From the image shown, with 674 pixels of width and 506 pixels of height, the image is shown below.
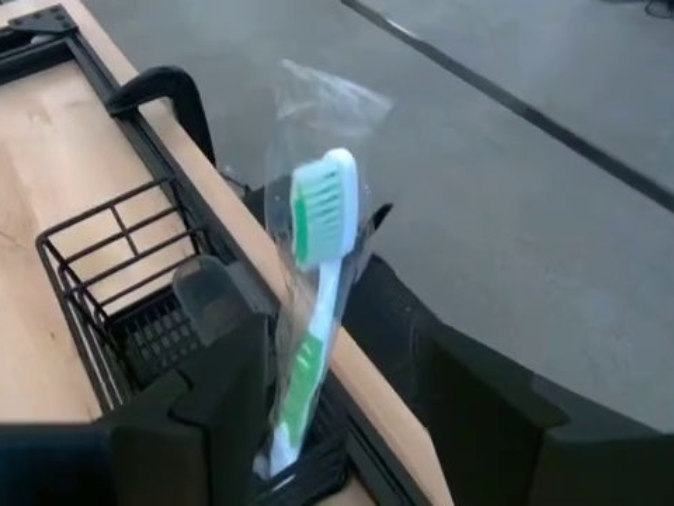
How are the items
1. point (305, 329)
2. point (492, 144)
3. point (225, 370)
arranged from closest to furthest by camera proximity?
1. point (225, 370)
2. point (305, 329)
3. point (492, 144)

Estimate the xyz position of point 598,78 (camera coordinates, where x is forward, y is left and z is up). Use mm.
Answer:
(1883, -1021, 686)

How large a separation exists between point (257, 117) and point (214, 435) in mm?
1773

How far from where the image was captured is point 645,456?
4.6 cm

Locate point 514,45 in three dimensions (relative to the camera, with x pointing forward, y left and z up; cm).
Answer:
(202.1, -75.3, 88.5)

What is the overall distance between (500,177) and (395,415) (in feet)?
4.73

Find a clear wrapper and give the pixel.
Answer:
(318, 226)

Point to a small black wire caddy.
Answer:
(115,274)

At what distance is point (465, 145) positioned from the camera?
5.404 feet

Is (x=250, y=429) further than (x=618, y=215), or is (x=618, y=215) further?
(x=618, y=215)

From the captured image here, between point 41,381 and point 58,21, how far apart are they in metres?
0.40

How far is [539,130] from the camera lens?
66.94 inches

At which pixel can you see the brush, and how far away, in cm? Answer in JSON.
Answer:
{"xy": [325, 297], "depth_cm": 13.7}

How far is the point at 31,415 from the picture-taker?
251 mm

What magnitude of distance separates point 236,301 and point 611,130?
1.87 meters

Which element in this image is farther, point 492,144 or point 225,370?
point 492,144

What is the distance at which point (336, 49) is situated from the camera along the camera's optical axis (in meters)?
2.00

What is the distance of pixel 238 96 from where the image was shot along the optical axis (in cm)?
180.0

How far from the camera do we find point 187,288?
0.655 feet

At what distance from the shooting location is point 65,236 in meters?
0.33
